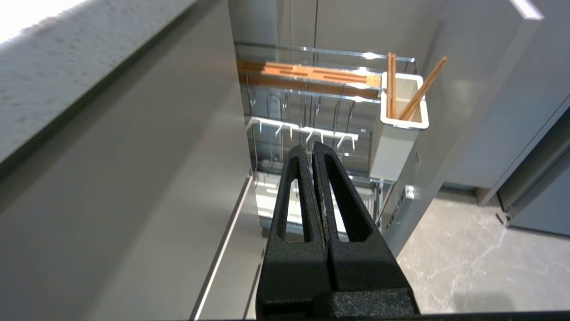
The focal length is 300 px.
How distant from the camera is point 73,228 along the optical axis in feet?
0.62

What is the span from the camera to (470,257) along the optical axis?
0.90 m

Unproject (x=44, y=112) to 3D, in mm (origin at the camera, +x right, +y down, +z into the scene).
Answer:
(-110, -22, 134)

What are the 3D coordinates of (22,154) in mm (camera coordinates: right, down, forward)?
(-137, -3, 151)

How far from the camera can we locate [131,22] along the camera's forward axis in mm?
177

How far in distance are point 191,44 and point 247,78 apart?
1.037ft

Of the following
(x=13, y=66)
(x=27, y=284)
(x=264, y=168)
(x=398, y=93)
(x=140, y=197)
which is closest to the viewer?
(x=13, y=66)

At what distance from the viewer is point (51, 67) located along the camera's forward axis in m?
0.13

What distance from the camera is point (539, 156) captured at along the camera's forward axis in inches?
33.23

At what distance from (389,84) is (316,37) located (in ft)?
0.96

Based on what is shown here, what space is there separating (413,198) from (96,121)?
1.824ft

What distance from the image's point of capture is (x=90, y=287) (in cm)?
21.3

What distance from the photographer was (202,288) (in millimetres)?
434

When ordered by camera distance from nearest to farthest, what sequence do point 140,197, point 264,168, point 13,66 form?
1. point 13,66
2. point 140,197
3. point 264,168

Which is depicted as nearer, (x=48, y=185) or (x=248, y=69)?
(x=48, y=185)

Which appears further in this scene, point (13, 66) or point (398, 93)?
point (398, 93)

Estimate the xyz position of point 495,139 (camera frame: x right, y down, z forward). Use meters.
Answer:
(0.587, -0.059, 0.825)

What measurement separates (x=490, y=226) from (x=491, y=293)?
224mm

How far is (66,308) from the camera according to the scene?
193 millimetres

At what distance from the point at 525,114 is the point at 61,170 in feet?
3.15

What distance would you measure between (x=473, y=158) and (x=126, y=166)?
95.4 centimetres

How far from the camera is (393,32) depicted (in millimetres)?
690

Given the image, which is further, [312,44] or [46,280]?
[312,44]
